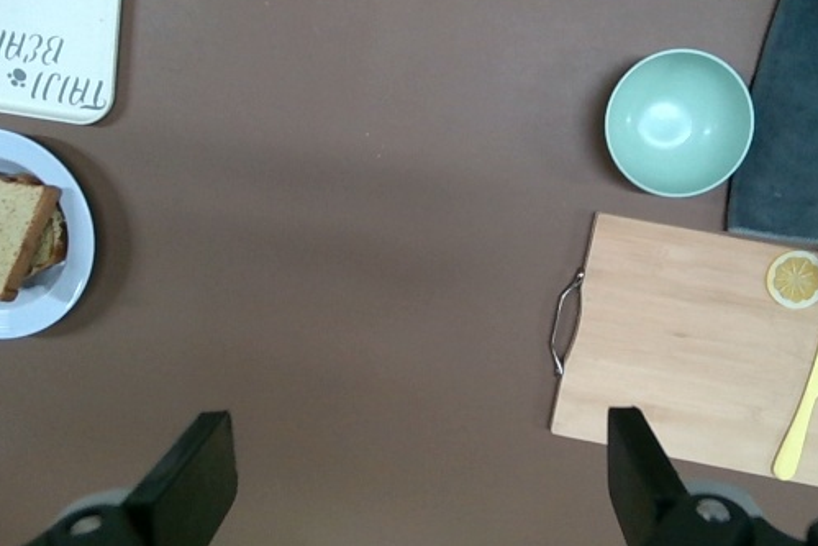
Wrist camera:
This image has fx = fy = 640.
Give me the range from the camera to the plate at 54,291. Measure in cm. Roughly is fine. About 65 cm from the camera.
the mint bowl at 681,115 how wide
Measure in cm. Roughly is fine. Close to 13 cm.
